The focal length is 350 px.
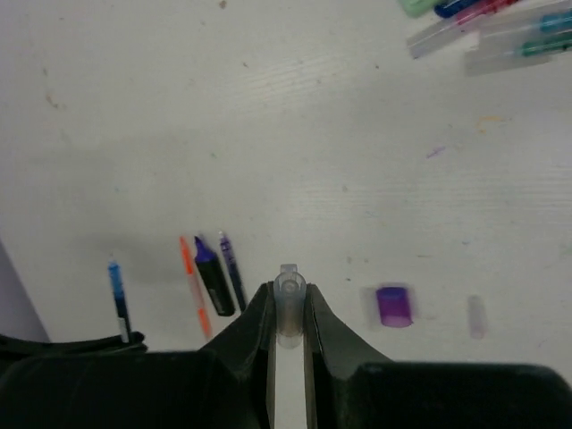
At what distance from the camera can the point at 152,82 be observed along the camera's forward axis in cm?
33.0

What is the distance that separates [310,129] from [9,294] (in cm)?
67.9

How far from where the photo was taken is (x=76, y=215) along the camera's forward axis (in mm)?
466

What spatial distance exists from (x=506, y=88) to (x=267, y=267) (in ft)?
0.806

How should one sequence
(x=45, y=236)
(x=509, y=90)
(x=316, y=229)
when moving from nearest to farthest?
(x=509, y=90)
(x=316, y=229)
(x=45, y=236)

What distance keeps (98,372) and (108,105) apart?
39.3 centimetres

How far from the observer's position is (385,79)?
0.793ft

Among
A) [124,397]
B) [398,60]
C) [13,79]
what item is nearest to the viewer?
[124,397]

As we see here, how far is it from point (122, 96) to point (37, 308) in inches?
19.63

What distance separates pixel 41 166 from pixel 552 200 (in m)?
0.556

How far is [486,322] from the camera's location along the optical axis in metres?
0.275

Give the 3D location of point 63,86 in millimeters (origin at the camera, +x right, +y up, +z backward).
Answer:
(-256, 149, -386)

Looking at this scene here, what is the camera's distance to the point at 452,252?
266mm

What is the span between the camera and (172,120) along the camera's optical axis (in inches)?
13.22

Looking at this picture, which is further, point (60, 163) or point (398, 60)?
point (60, 163)

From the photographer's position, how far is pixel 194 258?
380 millimetres

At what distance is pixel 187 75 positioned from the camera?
31.0cm

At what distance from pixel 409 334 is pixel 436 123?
18.3 cm

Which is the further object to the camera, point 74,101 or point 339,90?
point 74,101

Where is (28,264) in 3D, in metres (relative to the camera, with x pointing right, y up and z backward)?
(-0.444, -0.073, -0.581)

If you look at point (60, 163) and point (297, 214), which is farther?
point (60, 163)

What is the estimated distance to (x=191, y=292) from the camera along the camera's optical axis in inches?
16.53

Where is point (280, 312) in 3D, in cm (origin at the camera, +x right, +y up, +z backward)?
(-0.5, -3.5, -13.4)
